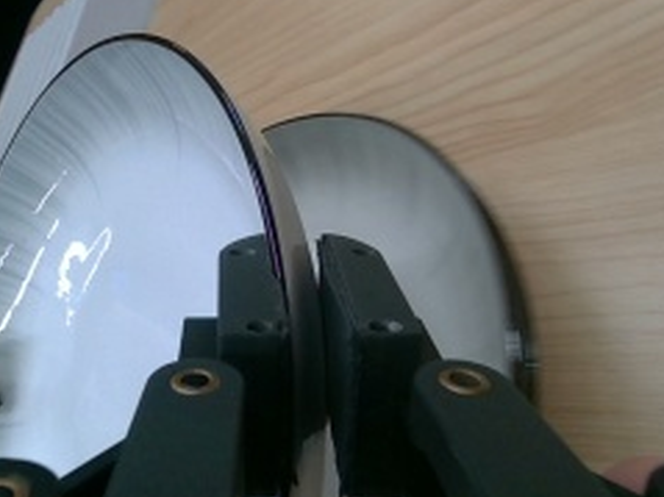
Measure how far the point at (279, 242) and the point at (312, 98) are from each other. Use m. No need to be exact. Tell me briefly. About 0.19 metres apart.
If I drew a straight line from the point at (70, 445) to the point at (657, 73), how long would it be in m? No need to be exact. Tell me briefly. Close to 0.20 metres.
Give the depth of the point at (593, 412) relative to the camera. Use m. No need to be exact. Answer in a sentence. That's 0.15 metres.
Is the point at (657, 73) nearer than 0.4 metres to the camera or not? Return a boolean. True
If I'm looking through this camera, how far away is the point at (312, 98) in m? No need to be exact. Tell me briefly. Roughly 0.27 metres from the viewpoint.
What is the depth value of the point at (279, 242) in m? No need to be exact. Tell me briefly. Approximately 0.09 metres.
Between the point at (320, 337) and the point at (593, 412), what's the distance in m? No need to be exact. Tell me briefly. Somewhere around 0.09 metres.
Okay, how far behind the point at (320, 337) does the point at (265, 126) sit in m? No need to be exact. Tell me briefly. Roughly 0.20 metres.
